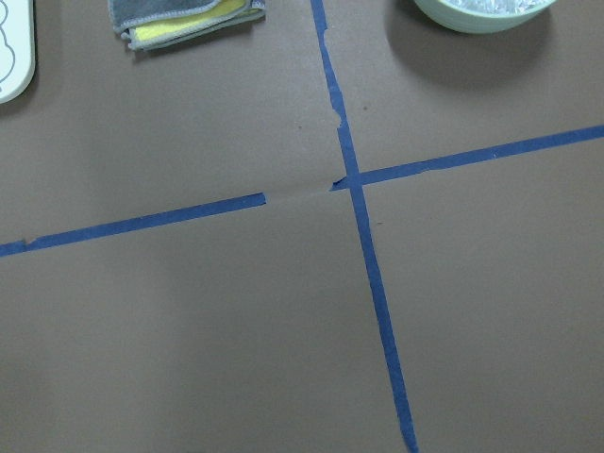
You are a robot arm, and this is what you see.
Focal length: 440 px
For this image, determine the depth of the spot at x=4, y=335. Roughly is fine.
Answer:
13 in.
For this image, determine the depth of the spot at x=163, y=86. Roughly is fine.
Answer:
14 in.
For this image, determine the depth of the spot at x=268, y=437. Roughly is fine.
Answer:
13 in.
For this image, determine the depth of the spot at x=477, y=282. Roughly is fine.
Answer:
13 in.
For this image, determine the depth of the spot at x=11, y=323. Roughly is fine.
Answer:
13 in.
